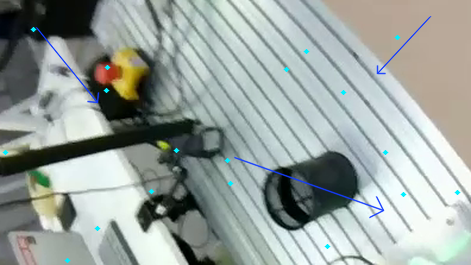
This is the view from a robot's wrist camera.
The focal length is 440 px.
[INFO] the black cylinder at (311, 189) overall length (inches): 5.0
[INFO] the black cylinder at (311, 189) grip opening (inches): 2.8
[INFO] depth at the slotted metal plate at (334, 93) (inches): 21.6
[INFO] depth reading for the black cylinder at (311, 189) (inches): 19.8
